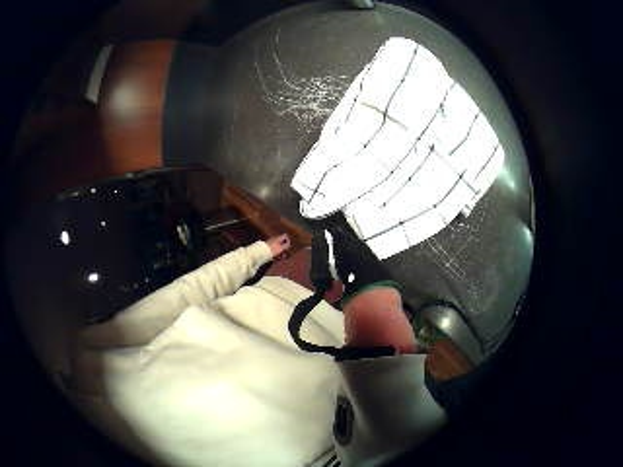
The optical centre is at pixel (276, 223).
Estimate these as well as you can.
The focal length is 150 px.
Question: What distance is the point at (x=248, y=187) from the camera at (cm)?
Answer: 46.0cm

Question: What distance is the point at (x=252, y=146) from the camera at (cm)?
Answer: 39.7cm

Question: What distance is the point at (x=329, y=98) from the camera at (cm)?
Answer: 21.7cm

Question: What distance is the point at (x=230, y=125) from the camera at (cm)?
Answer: 44.2cm

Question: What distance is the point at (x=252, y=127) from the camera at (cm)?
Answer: 37.6cm

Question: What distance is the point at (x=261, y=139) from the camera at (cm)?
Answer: 36.4cm

